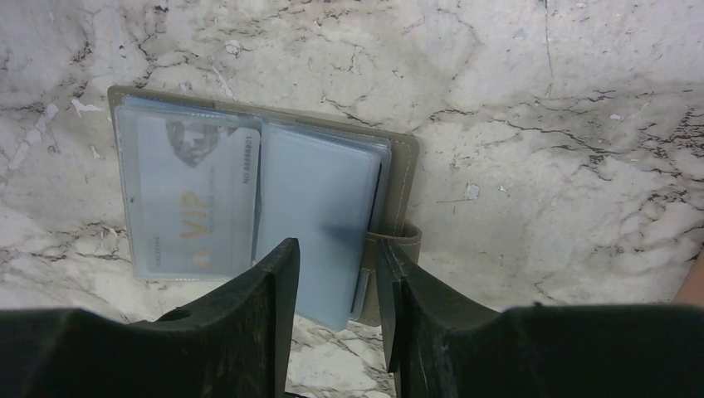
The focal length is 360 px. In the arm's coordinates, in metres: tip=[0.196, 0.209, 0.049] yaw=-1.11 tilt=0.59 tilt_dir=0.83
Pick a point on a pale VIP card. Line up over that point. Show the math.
Pale VIP card: at (195, 208)
Where the gripper would land: (348, 228)
Offset right in the picture: about -0.080 m
Offset up in the picture: about 0.003 m
Picture right, in the arm's axes = (cos(yaw), sin(yaw)) = (cos(-1.11), sin(-1.11)) = (0.445, -0.896)
Picture up, in the arm's axes = (-sin(yaw), cos(yaw)) = (0.896, 0.445)
Move = offset right * picture right + offset up * picture up = -0.080 * (0.445, -0.896) + 0.003 * (0.896, 0.445) = (-0.033, 0.073) m
Target = tip + move = (0.196, 0.209) + (-0.033, 0.073) = (0.163, 0.282) m
Distance to move = sqrt((-0.033)^2 + 0.073^2) = 0.080 m
Lined up before moving (within 0.02 m)? 0.080 >= 0.02, so no
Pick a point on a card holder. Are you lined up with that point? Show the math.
Card holder: at (403, 182)
Where the gripper would land: (348, 228)
Offset right in the picture: about 0.022 m
Offset up in the picture: about 0.018 m
Picture right, in the arm's axes = (cos(yaw), sin(yaw)) = (cos(-1.11), sin(-1.11)) = (0.445, -0.896)
Picture up, in the arm's axes = (-sin(yaw), cos(yaw)) = (0.896, 0.445)
Move = offset right * picture right + offset up * picture up = 0.022 * (0.445, -0.896) + 0.018 * (0.896, 0.445) = (0.026, -0.012) m
Target = tip + move = (0.196, 0.209) + (0.026, -0.012) = (0.222, 0.197) m
Distance to move = sqrt(0.026^2 + (-0.012)^2) = 0.029 m
Lined up (within 0.02 m)? 0.029 >= 0.02, so no
